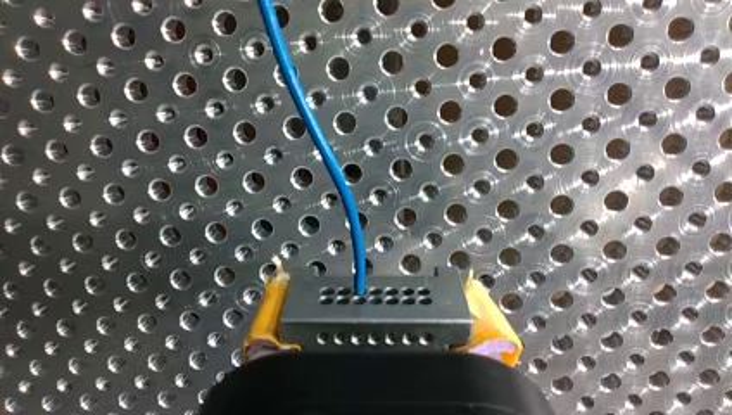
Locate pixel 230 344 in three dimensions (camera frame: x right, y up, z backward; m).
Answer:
(-0.062, -0.055, -0.235)

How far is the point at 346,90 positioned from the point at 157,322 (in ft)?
0.439

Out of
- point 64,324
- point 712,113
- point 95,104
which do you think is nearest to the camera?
point 712,113

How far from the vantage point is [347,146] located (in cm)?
20.3

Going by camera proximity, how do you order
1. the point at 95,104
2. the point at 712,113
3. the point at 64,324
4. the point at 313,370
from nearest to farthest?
the point at 313,370
the point at 712,113
the point at 95,104
the point at 64,324

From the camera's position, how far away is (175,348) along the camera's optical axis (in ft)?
0.783

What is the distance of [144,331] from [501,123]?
0.180 meters

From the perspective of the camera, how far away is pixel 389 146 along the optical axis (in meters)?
0.202

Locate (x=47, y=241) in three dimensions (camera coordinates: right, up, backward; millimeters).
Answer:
(-140, -8, -228)

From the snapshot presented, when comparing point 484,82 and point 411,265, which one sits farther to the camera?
point 411,265

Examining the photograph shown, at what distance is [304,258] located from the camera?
21.9 cm

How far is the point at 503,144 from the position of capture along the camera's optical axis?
0.649ft

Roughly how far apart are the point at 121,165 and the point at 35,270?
6.8 cm

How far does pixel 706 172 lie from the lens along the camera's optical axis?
0.195 m

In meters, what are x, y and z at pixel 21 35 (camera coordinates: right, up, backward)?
(-0.134, 0.072, -0.201)

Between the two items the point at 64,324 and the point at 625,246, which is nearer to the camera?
the point at 625,246

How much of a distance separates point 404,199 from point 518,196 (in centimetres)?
4.4

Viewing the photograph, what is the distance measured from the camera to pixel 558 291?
21.8cm

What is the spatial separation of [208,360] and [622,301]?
18.2 centimetres

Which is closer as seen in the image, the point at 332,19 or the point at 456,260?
the point at 332,19

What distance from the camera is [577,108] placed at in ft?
0.629

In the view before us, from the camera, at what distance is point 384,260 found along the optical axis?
0.711 ft

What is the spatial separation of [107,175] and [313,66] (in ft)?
0.320
